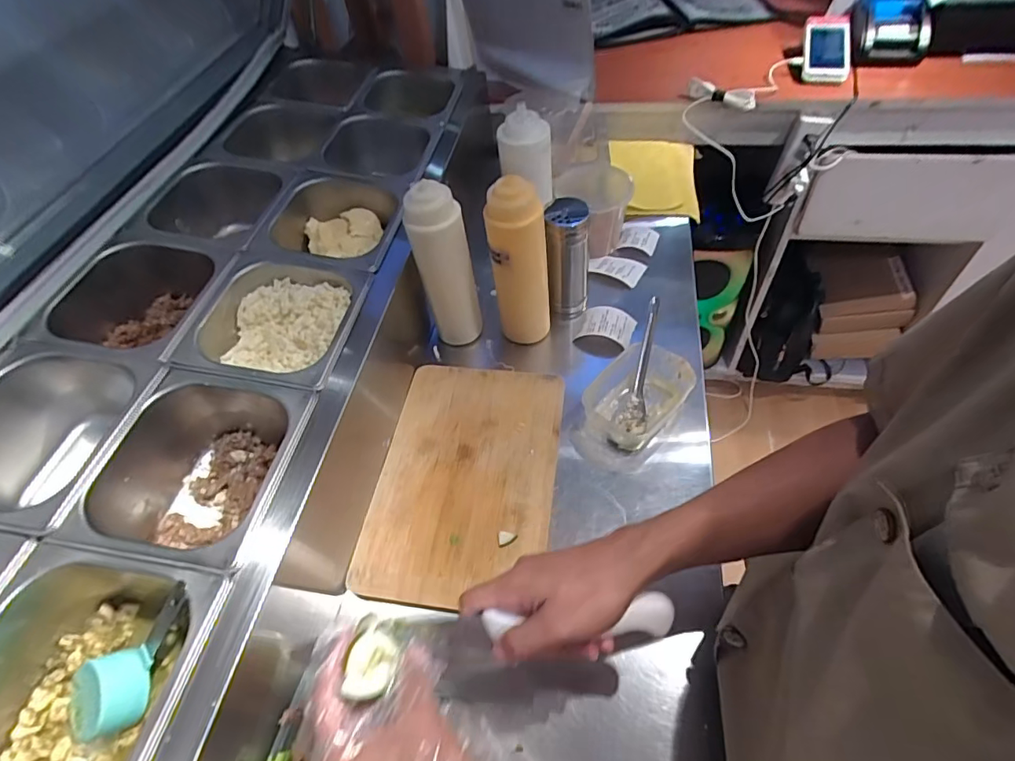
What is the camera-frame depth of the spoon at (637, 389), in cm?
63.0
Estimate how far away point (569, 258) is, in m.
0.664
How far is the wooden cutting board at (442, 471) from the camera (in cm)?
58.5
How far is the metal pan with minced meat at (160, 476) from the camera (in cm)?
48.3
